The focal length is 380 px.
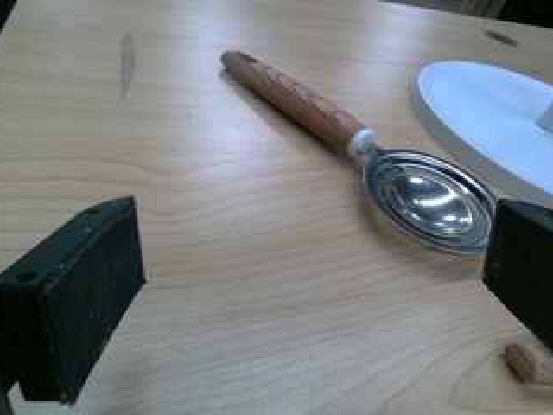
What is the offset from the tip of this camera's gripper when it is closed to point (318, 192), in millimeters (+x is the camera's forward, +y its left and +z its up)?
(73, -12, 15)

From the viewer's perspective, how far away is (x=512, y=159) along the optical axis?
0.234m

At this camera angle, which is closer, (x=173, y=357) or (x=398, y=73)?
(x=173, y=357)

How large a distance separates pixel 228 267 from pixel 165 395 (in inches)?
1.96

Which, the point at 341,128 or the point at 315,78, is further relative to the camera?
the point at 315,78

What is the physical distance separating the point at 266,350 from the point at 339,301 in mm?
35

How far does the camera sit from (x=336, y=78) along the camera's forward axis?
0.948 ft

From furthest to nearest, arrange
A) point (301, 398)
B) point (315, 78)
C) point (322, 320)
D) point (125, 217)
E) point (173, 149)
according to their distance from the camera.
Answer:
point (315, 78) > point (173, 149) > point (322, 320) > point (301, 398) > point (125, 217)

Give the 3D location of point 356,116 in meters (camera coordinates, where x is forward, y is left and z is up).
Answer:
(0.253, -0.054, 0.061)

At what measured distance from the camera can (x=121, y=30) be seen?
26.8cm

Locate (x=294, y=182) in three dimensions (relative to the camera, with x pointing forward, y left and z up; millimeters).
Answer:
(188, -9, 13)

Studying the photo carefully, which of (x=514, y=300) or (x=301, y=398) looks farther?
(x=301, y=398)

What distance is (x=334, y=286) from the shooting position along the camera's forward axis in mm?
148

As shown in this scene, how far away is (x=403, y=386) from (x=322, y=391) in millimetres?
29

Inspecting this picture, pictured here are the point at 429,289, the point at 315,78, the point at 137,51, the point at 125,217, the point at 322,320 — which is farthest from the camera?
the point at 315,78

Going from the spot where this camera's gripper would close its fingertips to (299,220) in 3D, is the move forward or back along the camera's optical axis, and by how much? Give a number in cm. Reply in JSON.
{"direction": "forward", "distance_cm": 5.7}

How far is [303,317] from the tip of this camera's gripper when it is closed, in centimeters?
3.9

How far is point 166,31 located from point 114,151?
15.1 centimetres

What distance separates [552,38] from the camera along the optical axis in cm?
56.9

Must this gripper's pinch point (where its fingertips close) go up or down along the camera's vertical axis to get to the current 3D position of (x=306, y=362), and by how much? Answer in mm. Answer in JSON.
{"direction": "down", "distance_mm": 44}

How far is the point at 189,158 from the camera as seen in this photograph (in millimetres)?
184

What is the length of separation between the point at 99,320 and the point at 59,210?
90 mm

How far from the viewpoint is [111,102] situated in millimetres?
202

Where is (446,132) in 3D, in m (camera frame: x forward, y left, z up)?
(0.246, -0.112, 0.049)

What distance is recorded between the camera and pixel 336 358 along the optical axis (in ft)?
0.416

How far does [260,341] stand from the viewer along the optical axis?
12.6cm

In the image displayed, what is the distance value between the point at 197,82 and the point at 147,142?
0.073m
